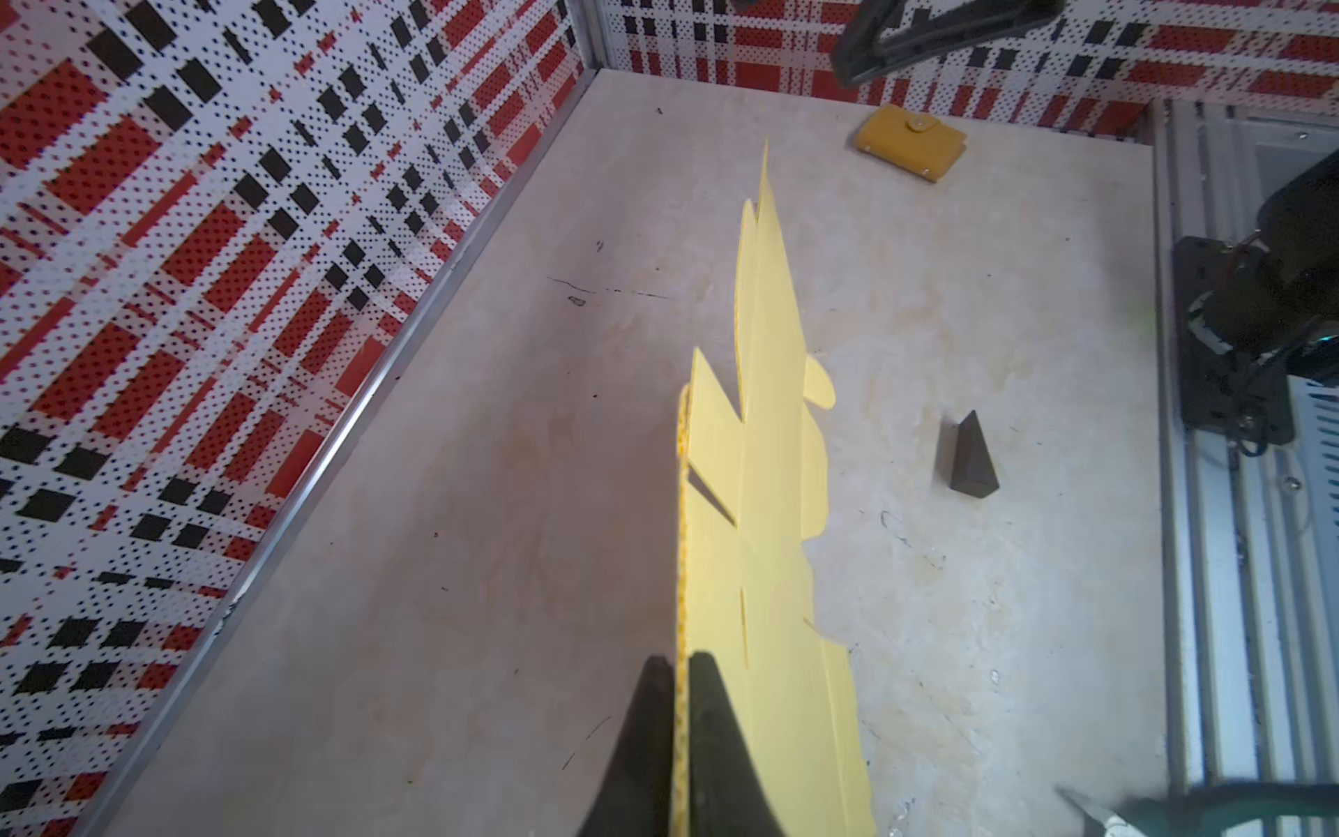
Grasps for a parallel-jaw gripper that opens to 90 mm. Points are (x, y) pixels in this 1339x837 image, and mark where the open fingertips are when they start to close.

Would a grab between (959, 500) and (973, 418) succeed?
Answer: Yes

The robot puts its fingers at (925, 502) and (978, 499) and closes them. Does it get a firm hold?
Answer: No

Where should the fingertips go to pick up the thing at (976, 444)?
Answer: [[924, 469], [1004, 456]]

